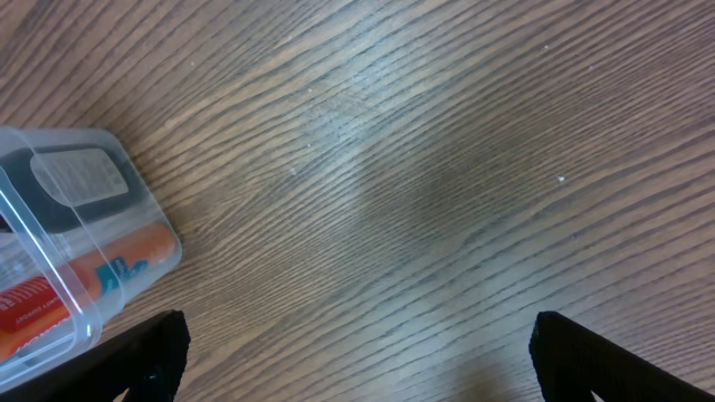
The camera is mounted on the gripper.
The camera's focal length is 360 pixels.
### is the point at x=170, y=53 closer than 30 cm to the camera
yes

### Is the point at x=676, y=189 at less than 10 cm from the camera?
no

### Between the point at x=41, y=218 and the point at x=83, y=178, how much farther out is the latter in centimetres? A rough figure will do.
4

